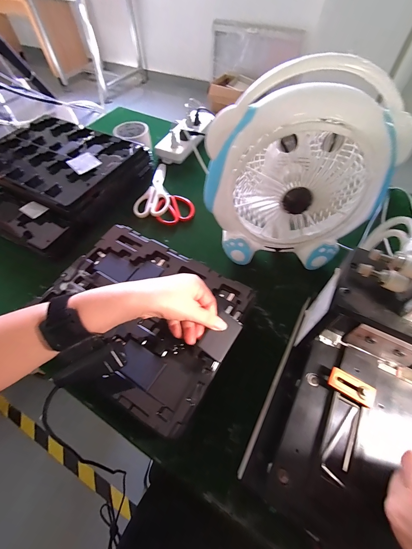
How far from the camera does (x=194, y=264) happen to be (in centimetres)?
39.0

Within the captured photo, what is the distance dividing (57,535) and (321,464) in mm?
1037

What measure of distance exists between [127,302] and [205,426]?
204mm

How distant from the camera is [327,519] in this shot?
0.894 feet

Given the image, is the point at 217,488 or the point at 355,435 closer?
the point at 355,435

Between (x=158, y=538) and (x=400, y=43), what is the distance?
308.0 centimetres

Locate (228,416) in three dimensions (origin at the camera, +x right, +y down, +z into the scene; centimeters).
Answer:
(3.1, 19.0, 32.4)

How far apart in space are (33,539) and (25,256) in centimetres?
89.1

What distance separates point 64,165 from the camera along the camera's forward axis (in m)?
0.524

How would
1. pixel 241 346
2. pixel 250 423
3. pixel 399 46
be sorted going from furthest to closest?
pixel 399 46
pixel 241 346
pixel 250 423

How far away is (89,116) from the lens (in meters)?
0.959

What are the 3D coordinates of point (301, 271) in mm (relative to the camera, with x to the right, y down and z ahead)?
(171, -6, 437)

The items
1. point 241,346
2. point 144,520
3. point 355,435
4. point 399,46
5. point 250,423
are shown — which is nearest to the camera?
point 355,435

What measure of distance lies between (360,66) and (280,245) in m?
0.240

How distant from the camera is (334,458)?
0.215 m

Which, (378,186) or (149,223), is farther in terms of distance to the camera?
(149,223)

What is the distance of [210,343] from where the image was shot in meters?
0.310

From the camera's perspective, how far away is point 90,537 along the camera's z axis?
811 millimetres

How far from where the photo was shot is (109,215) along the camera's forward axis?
0.514 meters

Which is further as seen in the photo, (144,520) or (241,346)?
(144,520)

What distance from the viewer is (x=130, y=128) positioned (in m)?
0.656

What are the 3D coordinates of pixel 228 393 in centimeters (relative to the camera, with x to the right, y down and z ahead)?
(3.2, 16.8, 34.1)

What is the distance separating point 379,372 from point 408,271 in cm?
14.1
